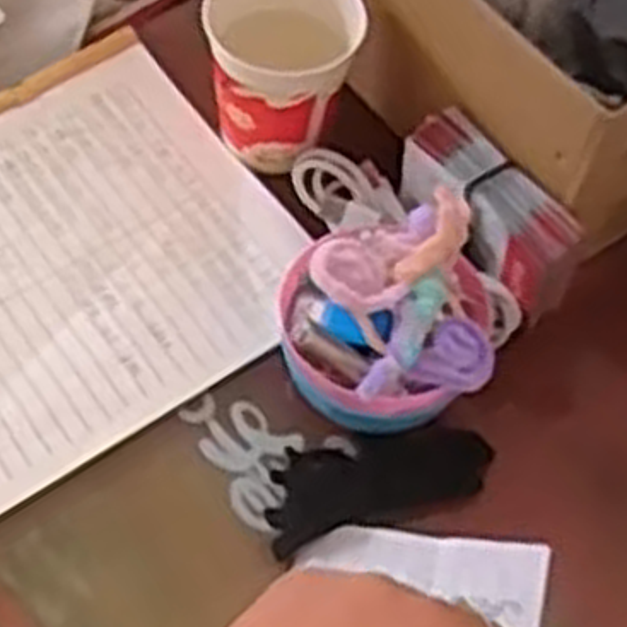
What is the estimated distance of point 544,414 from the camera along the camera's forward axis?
60.1 centimetres

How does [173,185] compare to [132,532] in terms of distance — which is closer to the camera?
[132,532]

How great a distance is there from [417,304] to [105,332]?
0.149 m

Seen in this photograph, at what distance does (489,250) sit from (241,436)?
0.137m

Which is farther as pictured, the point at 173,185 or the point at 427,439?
the point at 173,185

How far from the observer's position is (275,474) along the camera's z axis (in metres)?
0.570

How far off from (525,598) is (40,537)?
0.644ft

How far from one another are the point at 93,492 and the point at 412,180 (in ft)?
0.649

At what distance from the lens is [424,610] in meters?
0.393

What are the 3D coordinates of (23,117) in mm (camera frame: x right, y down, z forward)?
(-143, -96, 658)

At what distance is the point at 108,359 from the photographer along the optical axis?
0.598 m

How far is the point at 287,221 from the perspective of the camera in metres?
0.648

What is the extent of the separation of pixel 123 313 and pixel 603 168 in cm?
22.0

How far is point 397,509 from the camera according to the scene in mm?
572

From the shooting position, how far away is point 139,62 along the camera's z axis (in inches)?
26.77

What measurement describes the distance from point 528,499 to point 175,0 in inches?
12.66

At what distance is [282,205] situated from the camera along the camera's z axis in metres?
0.654

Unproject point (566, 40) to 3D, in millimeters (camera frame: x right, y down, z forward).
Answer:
(108, -117, 578)

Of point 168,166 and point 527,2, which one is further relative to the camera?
point 168,166

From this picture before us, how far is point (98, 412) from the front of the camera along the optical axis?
583 mm

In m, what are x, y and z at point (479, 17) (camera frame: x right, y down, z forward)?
(0.073, -0.130, 0.590)
